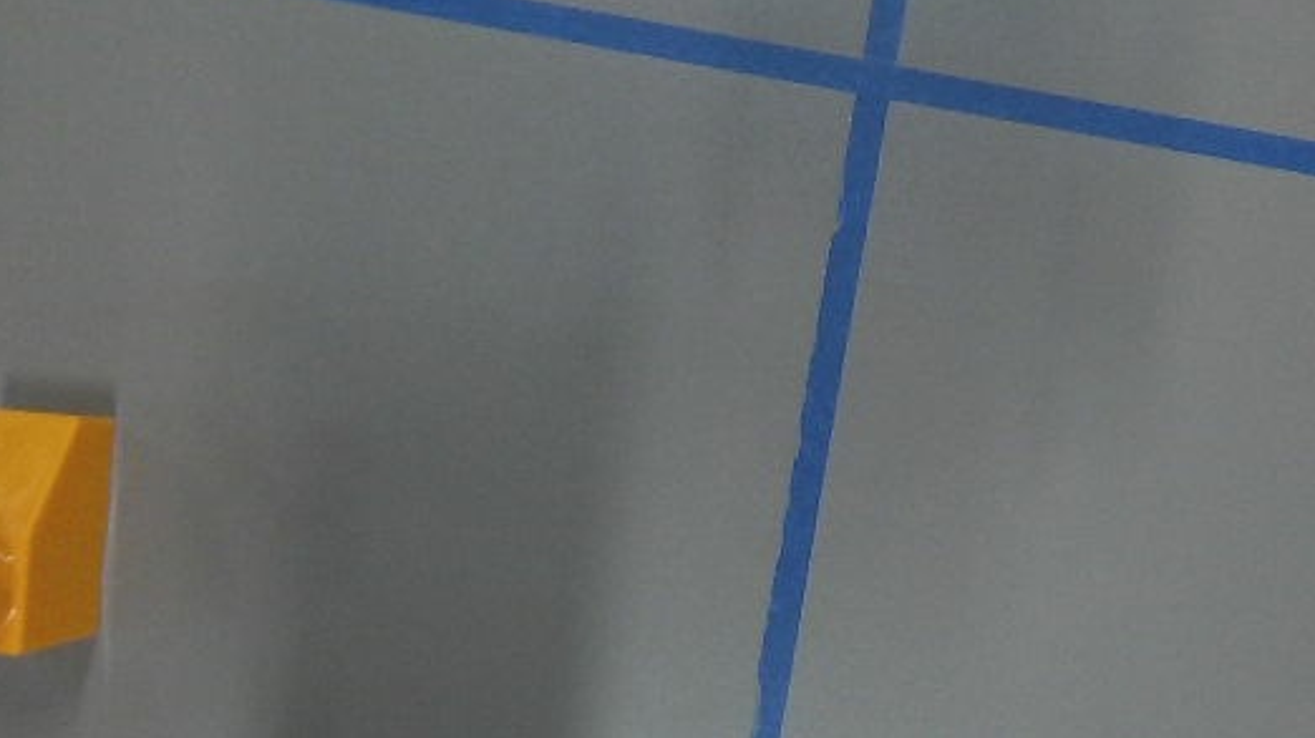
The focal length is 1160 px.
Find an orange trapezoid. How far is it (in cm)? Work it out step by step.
Pixel: (41, 535)
Endpoints: (51, 414), (51, 646)
Apparent size = 646 - 414 = 232 px
Real size ≈ 6.3 cm
Depth = focal length * real size / apparent size = 1160 * 6.3 / 232 = 31.5 cm
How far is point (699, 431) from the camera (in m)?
0.344
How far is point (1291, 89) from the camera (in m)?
0.350
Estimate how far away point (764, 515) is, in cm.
34.5
